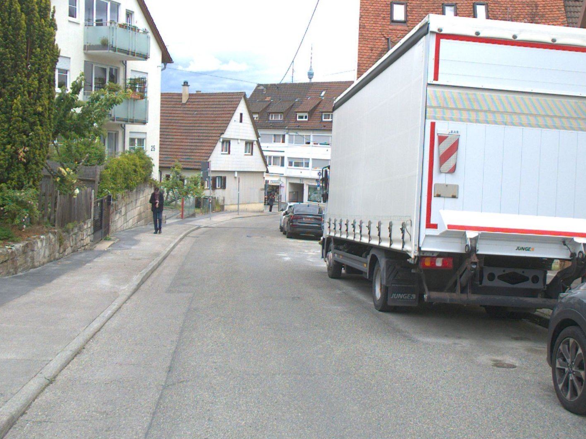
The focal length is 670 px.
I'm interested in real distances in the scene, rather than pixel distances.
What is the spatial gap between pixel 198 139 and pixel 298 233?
3142 centimetres

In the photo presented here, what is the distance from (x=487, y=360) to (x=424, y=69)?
325 centimetres

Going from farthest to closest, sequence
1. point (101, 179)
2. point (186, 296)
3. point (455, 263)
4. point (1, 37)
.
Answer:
1. point (101, 179)
2. point (1, 37)
3. point (186, 296)
4. point (455, 263)

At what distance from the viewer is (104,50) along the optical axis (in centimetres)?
2786

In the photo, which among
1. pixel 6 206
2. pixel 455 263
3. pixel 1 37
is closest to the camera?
pixel 455 263

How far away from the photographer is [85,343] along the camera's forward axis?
6962 mm

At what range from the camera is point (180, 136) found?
194ft

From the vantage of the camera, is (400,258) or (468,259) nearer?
(468,259)

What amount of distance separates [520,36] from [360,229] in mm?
3936

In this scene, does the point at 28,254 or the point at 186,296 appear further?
the point at 28,254

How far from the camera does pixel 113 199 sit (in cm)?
2352

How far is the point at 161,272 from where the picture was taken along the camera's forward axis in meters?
14.3

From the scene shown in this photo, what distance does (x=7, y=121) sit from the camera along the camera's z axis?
12.0m

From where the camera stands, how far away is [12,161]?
482 inches

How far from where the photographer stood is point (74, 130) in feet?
49.9

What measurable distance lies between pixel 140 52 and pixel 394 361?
83.0 ft

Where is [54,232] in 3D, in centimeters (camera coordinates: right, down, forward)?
(-508, 26, 1418)

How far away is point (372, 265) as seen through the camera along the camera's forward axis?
1051 centimetres

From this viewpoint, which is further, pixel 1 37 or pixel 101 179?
pixel 101 179

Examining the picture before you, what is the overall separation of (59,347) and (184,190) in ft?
151

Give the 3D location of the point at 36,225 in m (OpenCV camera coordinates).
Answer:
(-5.57, 0.12, 14.51)

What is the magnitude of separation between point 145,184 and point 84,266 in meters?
16.2

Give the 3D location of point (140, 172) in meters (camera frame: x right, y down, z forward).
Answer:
(-6.19, -1.83, 27.14)
